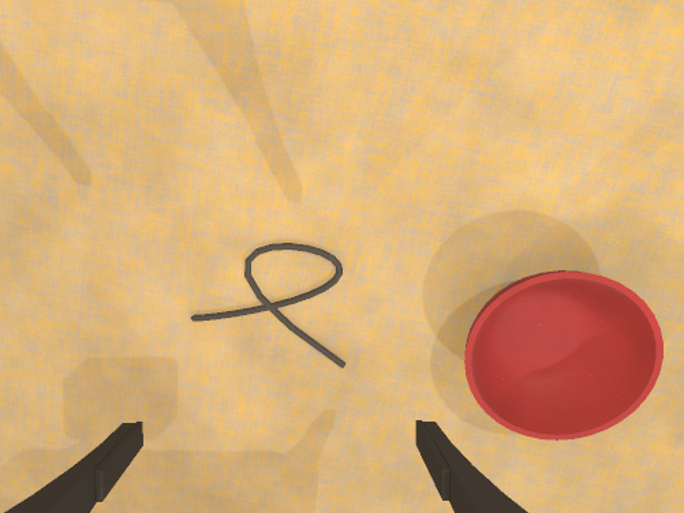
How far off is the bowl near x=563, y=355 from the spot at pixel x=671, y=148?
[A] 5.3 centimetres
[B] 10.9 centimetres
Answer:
B
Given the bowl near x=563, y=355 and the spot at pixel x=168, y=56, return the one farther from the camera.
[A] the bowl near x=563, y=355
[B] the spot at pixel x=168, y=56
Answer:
A
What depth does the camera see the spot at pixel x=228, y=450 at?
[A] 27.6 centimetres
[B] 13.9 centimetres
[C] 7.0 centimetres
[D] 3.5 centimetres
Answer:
A
